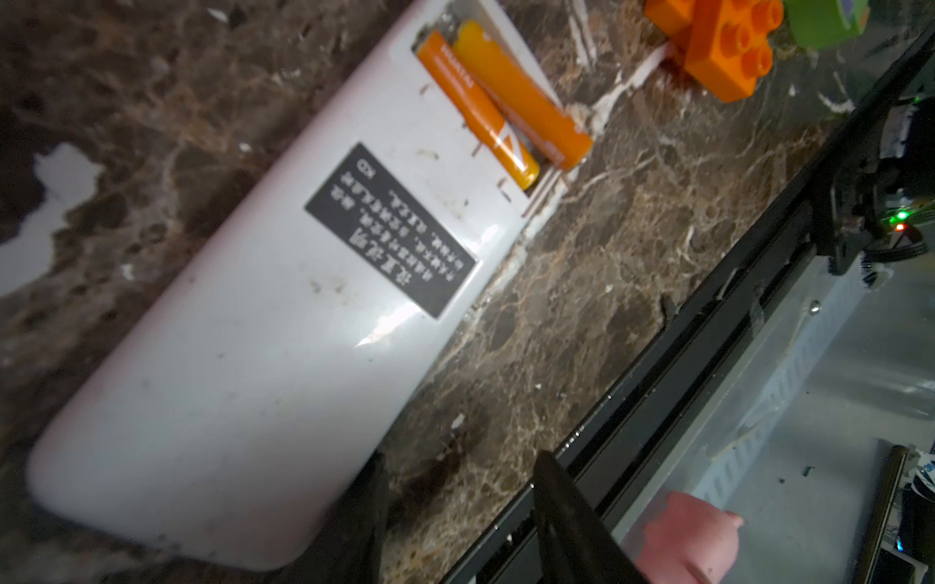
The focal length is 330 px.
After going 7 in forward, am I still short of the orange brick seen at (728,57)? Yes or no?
No
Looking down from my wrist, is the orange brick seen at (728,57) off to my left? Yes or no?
No
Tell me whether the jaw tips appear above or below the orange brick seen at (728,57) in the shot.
Below
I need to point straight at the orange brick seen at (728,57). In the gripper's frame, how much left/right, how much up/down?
Right: 4.0 in, then up: 4.0 in
